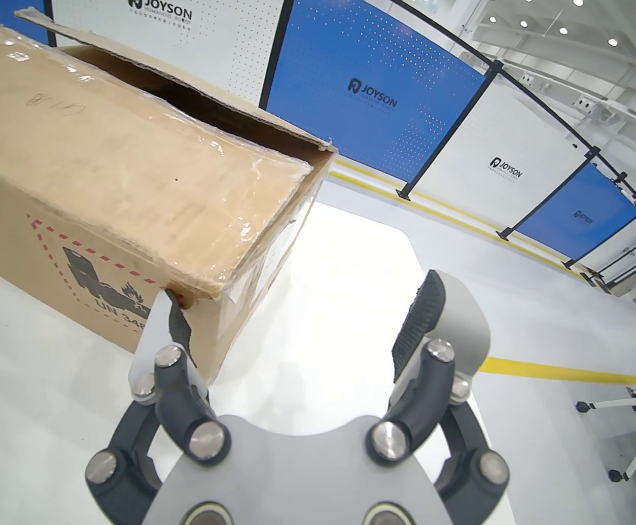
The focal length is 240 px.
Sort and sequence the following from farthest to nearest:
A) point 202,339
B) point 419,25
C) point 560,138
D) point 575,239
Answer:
point 575,239
point 560,138
point 419,25
point 202,339

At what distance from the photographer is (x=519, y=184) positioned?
2.480 metres

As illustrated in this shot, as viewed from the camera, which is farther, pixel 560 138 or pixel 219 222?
pixel 560 138

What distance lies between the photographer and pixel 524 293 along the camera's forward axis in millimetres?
2185

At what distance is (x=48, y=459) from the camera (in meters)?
0.155

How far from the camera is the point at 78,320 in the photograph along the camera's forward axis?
217 mm

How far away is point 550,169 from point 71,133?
3.407 m

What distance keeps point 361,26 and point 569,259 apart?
3838 mm

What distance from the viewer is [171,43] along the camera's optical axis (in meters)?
1.524

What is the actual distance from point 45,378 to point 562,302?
3.501m

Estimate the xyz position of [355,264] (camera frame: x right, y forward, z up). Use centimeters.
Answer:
(6.1, 42.8, -0.9)

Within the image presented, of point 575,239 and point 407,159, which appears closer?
point 407,159

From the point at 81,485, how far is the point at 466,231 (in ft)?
9.594

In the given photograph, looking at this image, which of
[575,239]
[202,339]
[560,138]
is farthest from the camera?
[575,239]

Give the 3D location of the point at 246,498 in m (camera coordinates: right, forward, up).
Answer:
(-0.017, 0.054, -0.055)

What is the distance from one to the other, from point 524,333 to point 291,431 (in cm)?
219.6

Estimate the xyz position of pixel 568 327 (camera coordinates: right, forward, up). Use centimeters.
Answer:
(221.3, 212.0, -58.1)

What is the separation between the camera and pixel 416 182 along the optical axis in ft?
7.880

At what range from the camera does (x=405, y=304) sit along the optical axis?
0.415 metres

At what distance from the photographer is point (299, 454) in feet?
0.202

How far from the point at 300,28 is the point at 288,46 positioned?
131 mm

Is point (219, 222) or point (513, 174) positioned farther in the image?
point (513, 174)

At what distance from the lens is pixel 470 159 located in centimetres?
227.6
